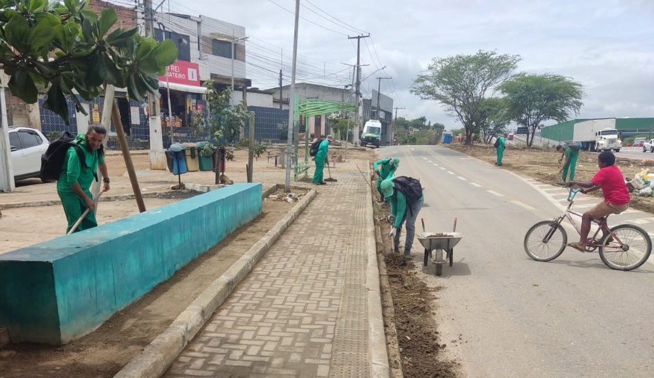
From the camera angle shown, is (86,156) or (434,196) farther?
(434,196)

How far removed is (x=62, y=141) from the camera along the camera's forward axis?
4.63 meters

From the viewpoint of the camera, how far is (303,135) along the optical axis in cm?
4184

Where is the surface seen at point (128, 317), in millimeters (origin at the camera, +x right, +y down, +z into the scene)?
(-1786, 1154, 3941)

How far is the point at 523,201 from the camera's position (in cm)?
1197

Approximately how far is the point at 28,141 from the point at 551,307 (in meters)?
13.8

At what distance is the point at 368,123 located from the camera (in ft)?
146

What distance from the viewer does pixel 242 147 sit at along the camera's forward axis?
12148mm

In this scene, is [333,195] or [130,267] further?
[333,195]

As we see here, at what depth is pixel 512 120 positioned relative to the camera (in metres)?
44.2

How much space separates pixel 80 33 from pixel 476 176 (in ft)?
59.4

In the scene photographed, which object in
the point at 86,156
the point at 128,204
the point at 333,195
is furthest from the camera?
the point at 333,195

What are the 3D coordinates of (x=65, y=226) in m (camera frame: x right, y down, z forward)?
(-4.66, 0.66, 7.80)

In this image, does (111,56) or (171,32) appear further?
(171,32)

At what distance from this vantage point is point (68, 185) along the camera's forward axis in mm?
4613

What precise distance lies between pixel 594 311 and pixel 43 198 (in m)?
11.1

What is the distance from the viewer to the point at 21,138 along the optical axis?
1245 centimetres

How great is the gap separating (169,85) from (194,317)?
88.0ft

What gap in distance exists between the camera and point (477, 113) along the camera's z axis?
4050 cm

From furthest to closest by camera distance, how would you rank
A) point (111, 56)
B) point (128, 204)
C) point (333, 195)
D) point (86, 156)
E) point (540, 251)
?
point (333, 195)
point (128, 204)
point (540, 251)
point (86, 156)
point (111, 56)

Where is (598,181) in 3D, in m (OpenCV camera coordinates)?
(3.78, -0.11, 6.09)

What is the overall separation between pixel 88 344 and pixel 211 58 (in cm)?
3870

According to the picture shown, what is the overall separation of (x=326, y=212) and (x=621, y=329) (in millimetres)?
6476
